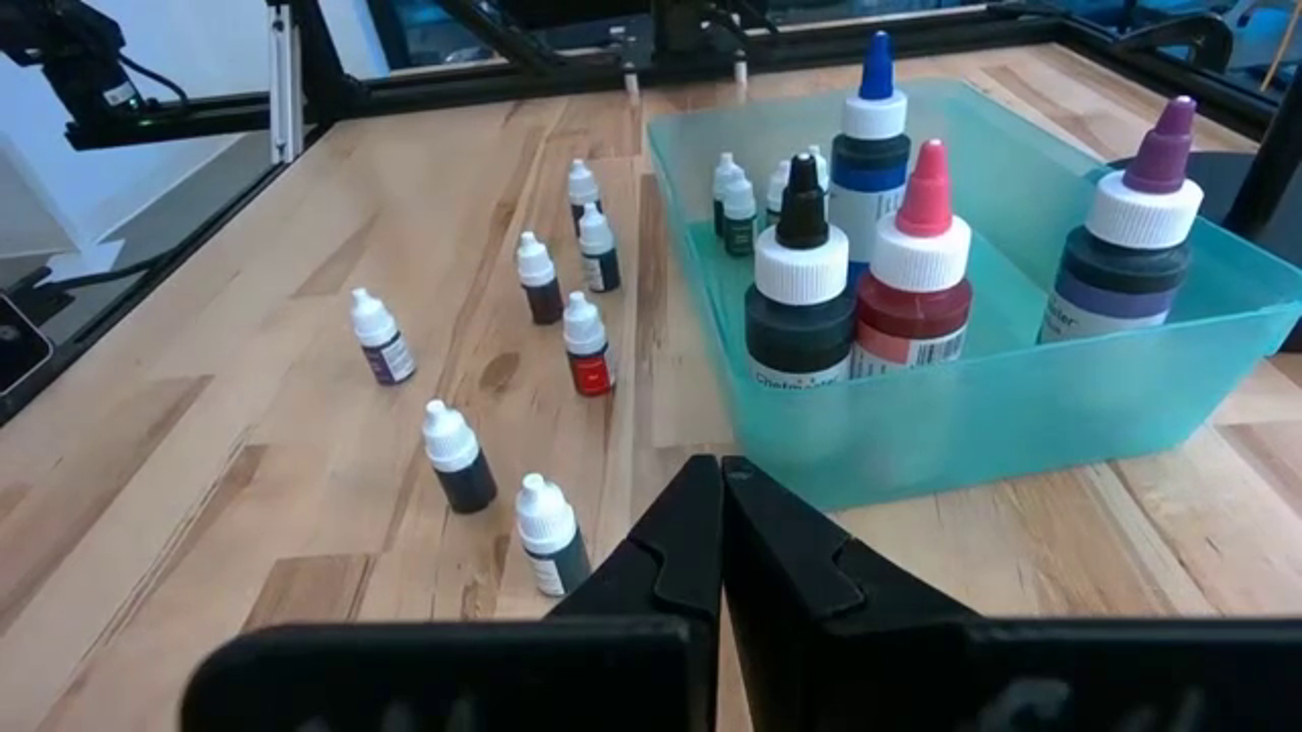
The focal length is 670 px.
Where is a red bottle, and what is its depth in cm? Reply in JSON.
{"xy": [916, 291], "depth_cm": 19.7}
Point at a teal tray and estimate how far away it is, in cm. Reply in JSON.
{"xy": [1020, 409], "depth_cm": 20.7}
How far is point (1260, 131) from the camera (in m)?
0.43
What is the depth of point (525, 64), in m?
0.64
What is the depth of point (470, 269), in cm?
40.2
